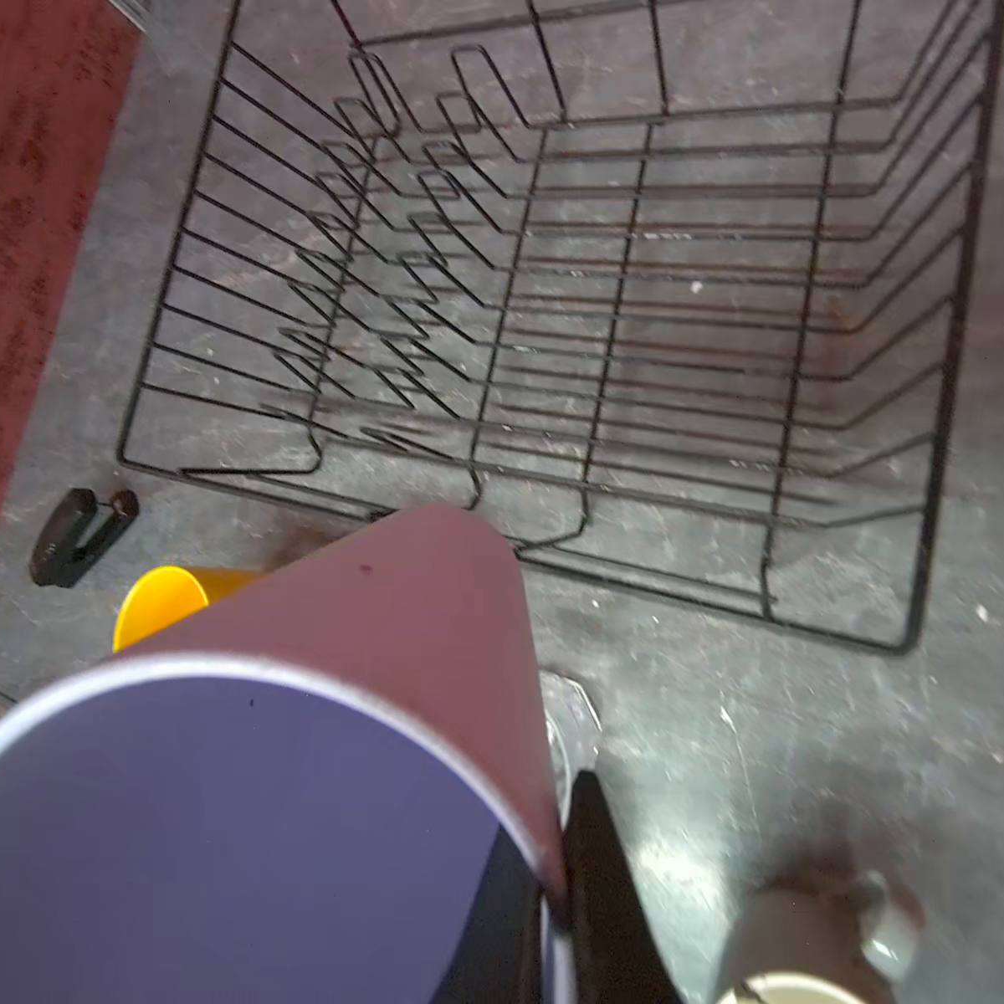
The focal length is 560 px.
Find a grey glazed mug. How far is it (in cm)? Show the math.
Position in the image: (814, 946)
Endpoints: (729, 937), (919, 937)
Size in pixels = 919 - 729 = 190 px
Actual size ~ 7.4 cm
Distance from the camera = focal length * actual size / size in pixels = 560 * 7.4 / 190 = 21.8 cm
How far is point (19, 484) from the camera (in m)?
0.582
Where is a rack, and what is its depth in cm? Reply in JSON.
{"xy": [568, 277], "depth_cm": 39.6}
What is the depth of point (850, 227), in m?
0.338
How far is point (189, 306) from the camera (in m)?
0.532
